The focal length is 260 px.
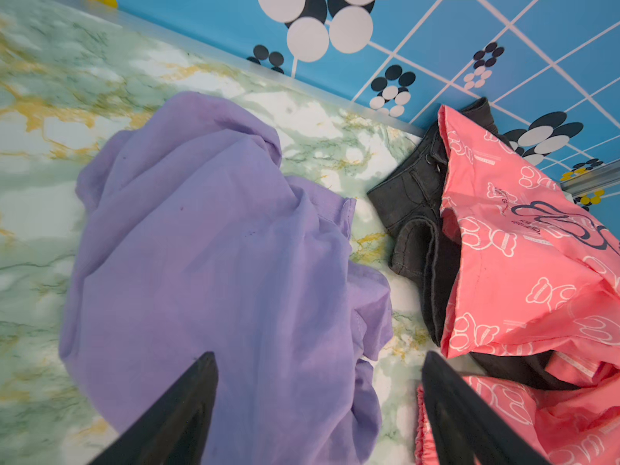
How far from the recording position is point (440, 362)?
8.7 centimetres

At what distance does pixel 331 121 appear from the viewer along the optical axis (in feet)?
1.178

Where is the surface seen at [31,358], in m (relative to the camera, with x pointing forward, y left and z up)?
(0.190, 0.193, -0.081)

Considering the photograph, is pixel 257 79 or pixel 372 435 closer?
pixel 372 435

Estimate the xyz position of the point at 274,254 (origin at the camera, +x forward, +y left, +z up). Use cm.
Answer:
(19.7, 2.6, -1.4)

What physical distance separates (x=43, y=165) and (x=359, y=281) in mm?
289

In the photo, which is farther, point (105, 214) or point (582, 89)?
point (582, 89)

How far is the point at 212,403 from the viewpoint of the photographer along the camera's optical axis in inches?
3.87

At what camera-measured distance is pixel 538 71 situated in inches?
14.40

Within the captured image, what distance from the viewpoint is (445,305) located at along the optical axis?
1.005 ft

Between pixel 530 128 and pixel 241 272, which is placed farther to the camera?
pixel 530 128

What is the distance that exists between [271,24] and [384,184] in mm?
239

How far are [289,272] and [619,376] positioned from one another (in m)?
0.383

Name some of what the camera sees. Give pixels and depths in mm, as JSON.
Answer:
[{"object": "cloth", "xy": [212, 241], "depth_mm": 203}]

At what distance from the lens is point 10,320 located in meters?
0.190

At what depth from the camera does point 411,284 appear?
1.109 ft

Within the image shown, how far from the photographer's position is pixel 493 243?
0.284 meters

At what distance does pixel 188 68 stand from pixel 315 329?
0.990 ft
